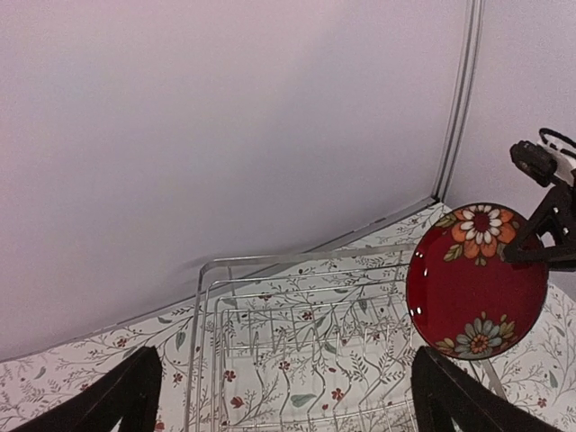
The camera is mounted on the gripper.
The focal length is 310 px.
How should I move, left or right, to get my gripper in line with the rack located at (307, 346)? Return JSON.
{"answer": "right"}

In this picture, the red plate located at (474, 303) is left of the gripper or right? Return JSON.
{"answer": "right"}

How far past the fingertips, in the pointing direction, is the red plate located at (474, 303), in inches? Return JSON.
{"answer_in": 5.2}

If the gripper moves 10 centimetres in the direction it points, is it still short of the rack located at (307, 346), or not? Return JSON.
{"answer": true}

